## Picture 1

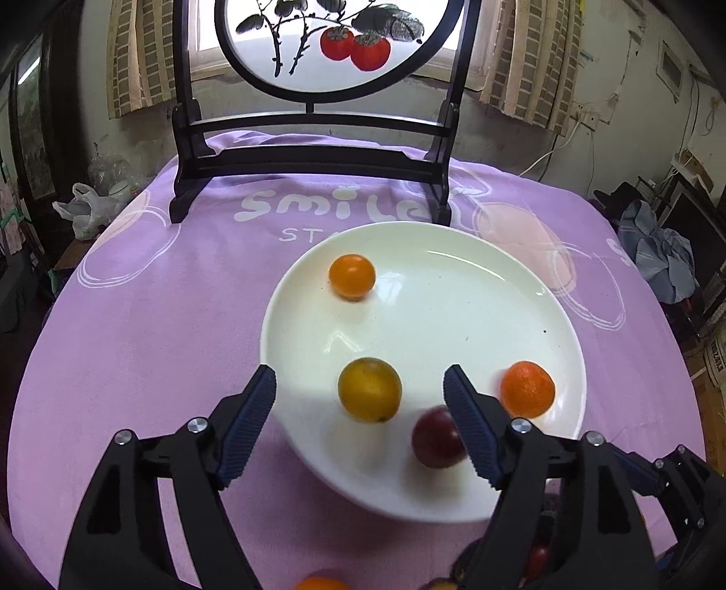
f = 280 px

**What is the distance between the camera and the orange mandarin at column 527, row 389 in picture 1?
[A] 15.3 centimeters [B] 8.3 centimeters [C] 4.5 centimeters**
A

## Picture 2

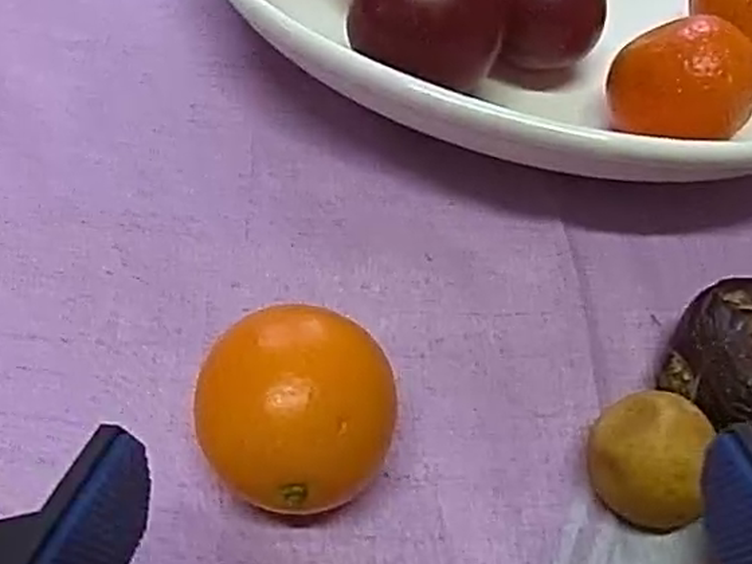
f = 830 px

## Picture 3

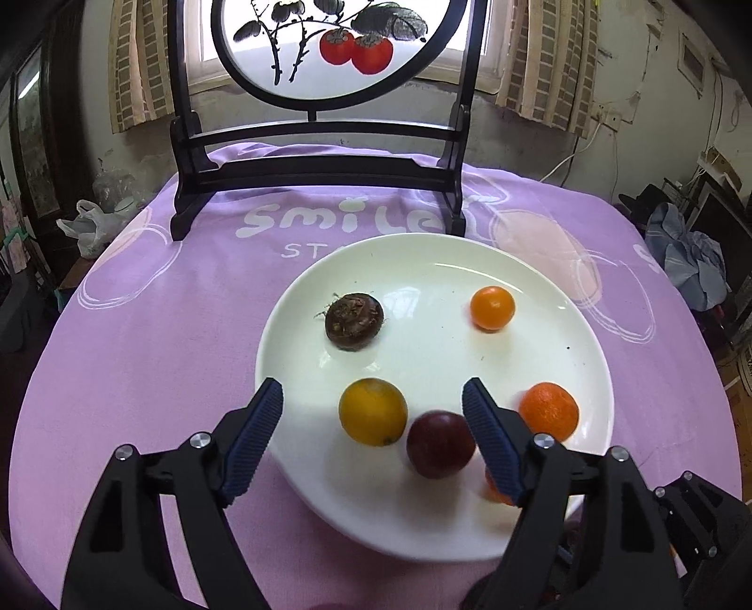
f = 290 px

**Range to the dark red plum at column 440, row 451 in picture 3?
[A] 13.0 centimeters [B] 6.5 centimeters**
A

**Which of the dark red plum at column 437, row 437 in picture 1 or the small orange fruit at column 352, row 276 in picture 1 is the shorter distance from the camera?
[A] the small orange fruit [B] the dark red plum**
B

